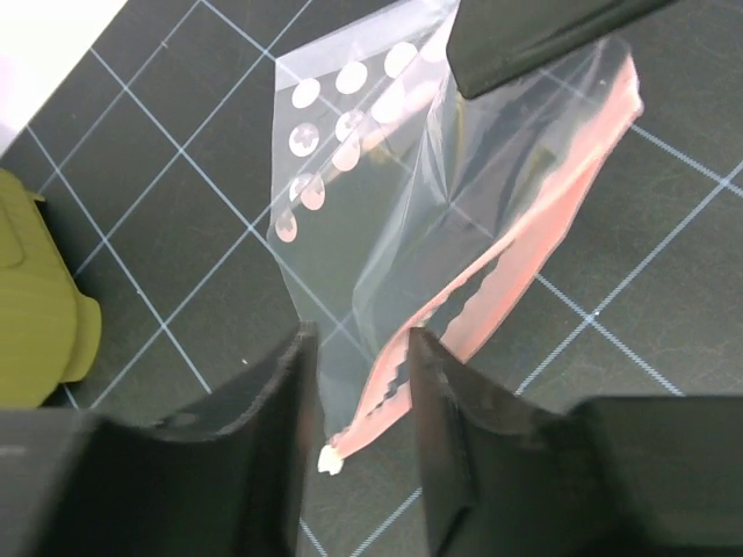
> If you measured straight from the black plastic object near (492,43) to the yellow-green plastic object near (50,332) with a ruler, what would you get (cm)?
The distance is about 35.6 cm.
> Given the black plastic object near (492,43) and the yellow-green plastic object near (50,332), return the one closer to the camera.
The black plastic object is nearer.
